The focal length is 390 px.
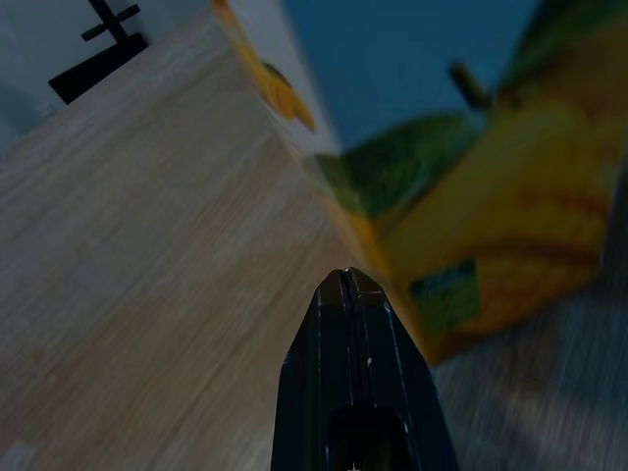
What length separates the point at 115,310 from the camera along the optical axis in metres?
0.18

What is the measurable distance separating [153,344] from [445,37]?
0.501 feet

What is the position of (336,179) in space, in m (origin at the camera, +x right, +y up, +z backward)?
(0.004, 0.011, -0.079)

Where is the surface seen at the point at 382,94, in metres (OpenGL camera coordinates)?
(0.012, 0.024, -0.067)

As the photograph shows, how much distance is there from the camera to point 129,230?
234 mm

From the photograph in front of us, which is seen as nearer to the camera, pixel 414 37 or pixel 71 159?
pixel 414 37

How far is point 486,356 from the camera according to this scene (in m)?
0.11

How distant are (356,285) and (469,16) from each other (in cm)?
5.5

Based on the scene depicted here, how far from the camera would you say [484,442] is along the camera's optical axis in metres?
0.10

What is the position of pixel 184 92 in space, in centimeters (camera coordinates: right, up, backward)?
(-12.9, 14.1, -37.9)

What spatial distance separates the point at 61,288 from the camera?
0.703 feet

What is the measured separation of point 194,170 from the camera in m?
0.26

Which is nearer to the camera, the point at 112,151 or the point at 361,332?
the point at 361,332

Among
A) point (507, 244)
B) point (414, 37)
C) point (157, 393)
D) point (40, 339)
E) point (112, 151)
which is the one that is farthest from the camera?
point (112, 151)

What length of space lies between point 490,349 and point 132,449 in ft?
0.40

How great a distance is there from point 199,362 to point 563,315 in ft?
0.40

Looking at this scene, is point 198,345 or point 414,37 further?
point 198,345

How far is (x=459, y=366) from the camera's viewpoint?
11.1cm

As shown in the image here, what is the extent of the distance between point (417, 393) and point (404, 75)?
0.181ft

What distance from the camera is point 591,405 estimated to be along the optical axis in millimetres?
95

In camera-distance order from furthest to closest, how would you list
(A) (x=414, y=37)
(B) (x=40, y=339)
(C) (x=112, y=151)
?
(C) (x=112, y=151) > (B) (x=40, y=339) > (A) (x=414, y=37)

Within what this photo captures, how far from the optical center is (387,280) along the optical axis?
91mm

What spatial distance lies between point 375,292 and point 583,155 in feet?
0.18
